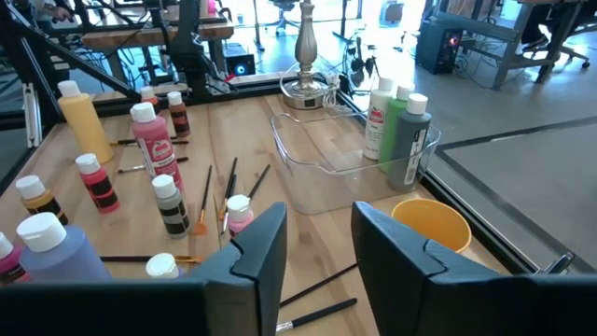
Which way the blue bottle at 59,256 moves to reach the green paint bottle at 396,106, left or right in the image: right.
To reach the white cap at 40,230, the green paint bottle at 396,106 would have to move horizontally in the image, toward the left.
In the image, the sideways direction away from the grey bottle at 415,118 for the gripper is left.
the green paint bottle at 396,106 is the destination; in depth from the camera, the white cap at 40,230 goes farther
